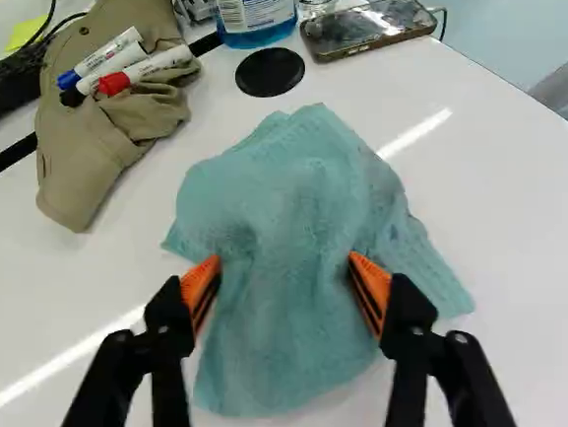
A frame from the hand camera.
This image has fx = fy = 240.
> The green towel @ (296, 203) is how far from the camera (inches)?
Maybe 6.8 inches.
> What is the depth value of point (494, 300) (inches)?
Point (494, 300) sits about 7.0 inches away.
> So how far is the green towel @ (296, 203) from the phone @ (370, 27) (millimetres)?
Roughly 283 millimetres.
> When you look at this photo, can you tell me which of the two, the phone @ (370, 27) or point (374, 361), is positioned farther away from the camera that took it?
The farther one is the phone @ (370, 27).
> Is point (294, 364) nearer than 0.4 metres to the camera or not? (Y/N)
Y
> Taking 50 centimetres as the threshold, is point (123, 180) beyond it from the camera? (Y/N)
N
